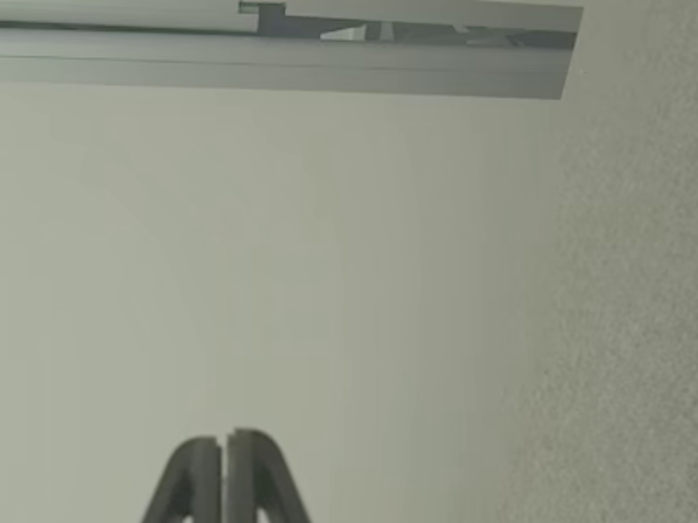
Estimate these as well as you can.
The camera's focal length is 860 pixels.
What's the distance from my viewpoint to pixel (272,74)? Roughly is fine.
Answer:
Roughly 702 mm.
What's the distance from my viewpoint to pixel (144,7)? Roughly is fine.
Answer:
Roughly 674 mm.
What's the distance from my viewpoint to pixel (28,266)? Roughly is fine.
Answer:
Roughly 741 mm.
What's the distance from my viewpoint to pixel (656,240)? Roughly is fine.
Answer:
Roughly 302 mm.
